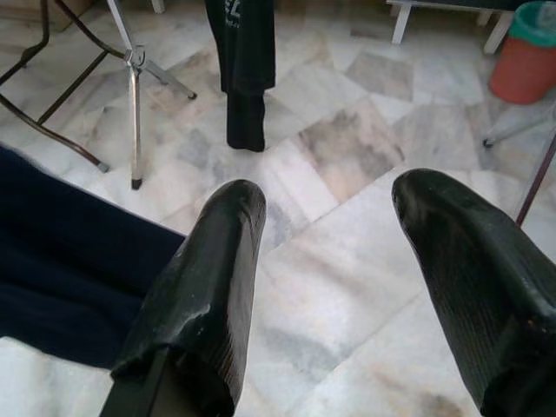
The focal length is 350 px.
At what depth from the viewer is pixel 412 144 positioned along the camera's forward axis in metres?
1.149

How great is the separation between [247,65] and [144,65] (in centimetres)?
41.6

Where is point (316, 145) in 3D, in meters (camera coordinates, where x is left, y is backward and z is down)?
(-0.126, -1.146, -0.194)

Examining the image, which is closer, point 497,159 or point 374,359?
point 374,359

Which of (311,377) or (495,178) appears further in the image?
(495,178)

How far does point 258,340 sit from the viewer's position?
2.670ft

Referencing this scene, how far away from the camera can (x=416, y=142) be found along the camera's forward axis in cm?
115.7

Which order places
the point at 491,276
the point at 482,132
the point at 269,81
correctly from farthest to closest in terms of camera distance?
1. the point at 482,132
2. the point at 269,81
3. the point at 491,276

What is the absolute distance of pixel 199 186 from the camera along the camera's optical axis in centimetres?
105.0

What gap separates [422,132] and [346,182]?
354 mm

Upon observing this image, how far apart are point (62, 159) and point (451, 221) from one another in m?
1.277

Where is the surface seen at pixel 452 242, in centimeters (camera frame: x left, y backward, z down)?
(-3.6, -7.2, 0.8)

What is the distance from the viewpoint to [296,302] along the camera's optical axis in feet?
2.815

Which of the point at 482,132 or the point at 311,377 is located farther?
the point at 482,132

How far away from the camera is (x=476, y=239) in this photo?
6.5cm

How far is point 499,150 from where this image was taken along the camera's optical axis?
1.134 meters

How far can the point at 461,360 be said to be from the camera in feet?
0.236

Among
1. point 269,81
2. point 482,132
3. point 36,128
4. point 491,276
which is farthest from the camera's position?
point 482,132

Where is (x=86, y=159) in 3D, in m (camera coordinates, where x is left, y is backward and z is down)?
(0.609, -1.111, -0.144)

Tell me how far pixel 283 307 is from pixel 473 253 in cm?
82.2

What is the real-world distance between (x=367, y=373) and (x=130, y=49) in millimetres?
987

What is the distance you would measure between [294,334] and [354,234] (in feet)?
1.028

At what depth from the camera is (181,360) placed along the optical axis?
0.230 ft
